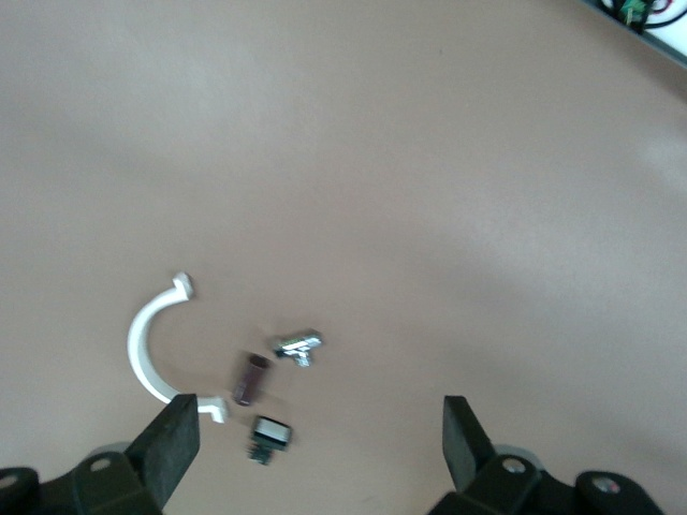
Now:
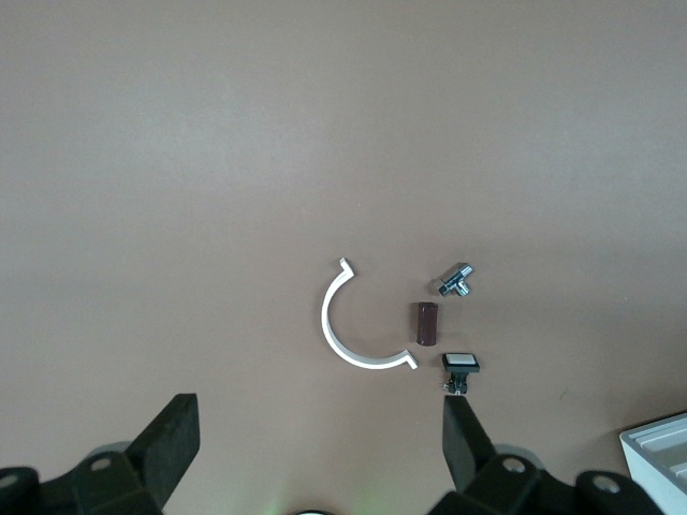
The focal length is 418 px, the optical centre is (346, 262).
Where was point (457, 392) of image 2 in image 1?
[258, 461]
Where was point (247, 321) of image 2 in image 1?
[48, 299]
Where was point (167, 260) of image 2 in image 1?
out of view
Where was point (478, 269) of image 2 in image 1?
[327, 344]
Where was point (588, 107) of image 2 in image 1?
[506, 224]
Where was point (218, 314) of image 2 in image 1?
[15, 279]
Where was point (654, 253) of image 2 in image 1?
[509, 395]
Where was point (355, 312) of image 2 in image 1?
[178, 337]
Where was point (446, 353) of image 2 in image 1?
[262, 416]
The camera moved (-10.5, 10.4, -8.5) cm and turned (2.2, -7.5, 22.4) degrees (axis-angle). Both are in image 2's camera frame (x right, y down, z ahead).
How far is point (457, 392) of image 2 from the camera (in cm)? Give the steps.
In image 1: (258, 461)
Lens distortion: small
Corrected for the turn = (258, 461) rotated by (-2.2, 7.5, -22.4) degrees = (397, 488)
Parallax in y = 488 - 392 = 96 px
Pixels from centre = 488 - 262 = 226 px
Depth = (focal length × move down - pixels from centre × move ahead) / parallax = (418 × 10.4 - 226 × (-8.5)) / 96 = (4347.2 - (-1921)) / 96 = 6268.2 / 96 = 65.3 cm
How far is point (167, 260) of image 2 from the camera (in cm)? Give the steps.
In image 1: out of view, so can't triangulate
Depth by eye ≈ 63.5 cm
